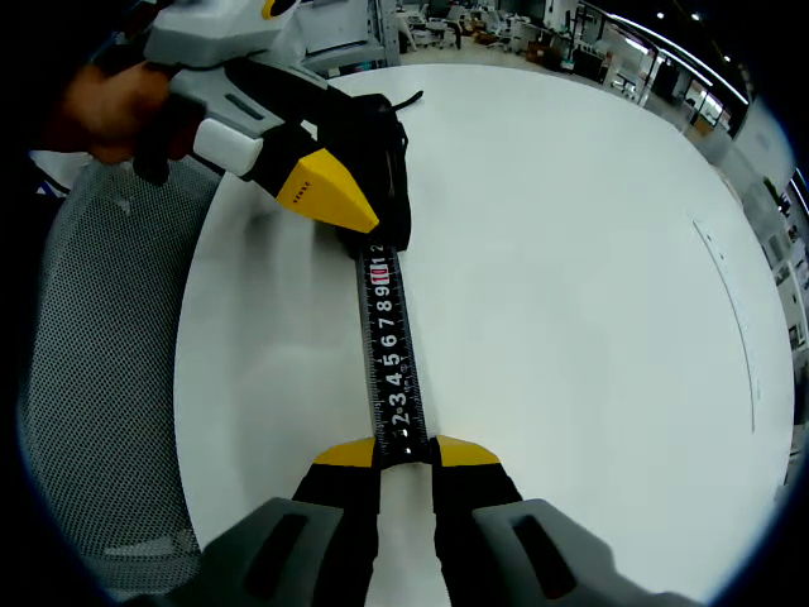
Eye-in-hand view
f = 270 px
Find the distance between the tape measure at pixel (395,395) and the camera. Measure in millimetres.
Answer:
The tape measure at pixel (395,395) sits about 120 millimetres away.
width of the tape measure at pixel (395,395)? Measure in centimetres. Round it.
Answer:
It measures about 2 centimetres.
